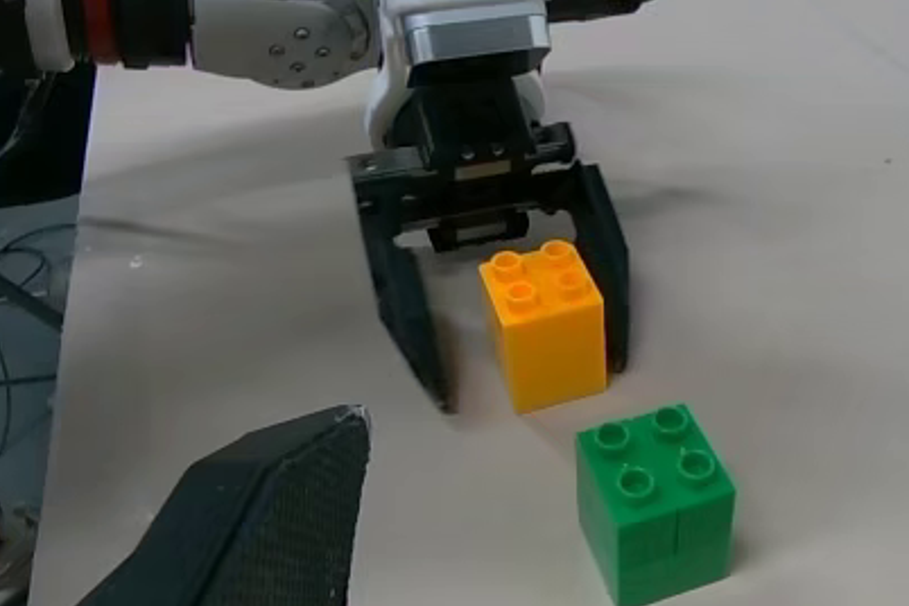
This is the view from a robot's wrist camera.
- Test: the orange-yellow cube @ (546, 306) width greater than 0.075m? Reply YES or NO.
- NO
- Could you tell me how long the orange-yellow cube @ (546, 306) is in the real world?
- Somewhere around 0.046m.
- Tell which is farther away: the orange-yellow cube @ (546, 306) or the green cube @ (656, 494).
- The orange-yellow cube, I'd say.
